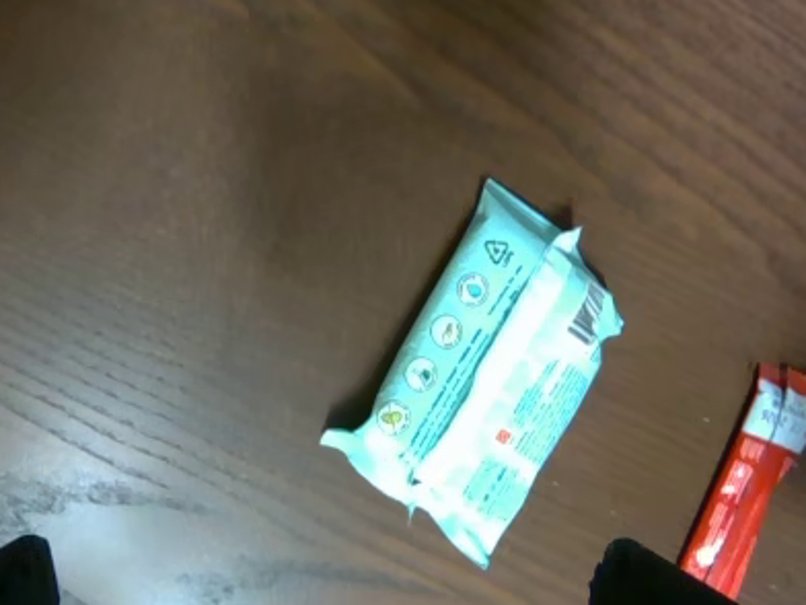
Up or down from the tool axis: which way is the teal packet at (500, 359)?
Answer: Down
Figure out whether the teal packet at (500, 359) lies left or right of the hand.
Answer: Right
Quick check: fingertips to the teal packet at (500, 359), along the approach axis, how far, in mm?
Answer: 154 millimeters
